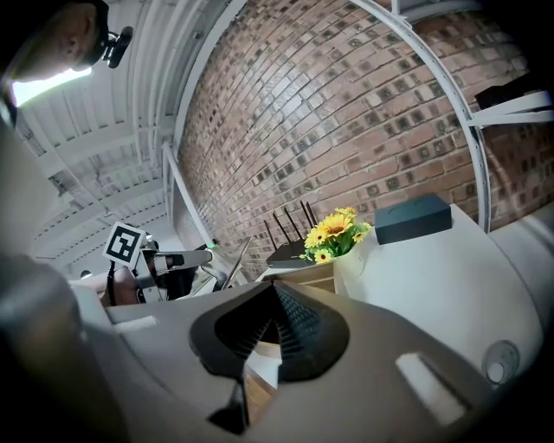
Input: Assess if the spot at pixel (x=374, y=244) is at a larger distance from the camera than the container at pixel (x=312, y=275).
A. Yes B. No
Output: A.
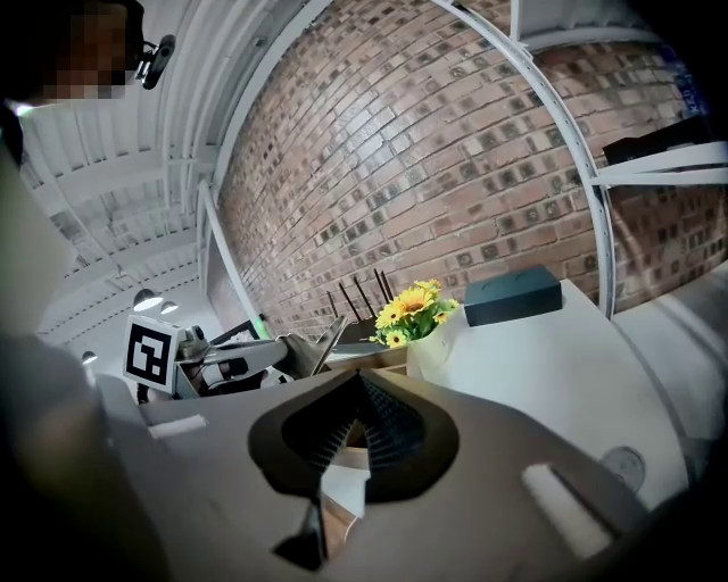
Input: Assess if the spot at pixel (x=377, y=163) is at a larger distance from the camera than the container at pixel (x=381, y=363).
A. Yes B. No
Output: A.
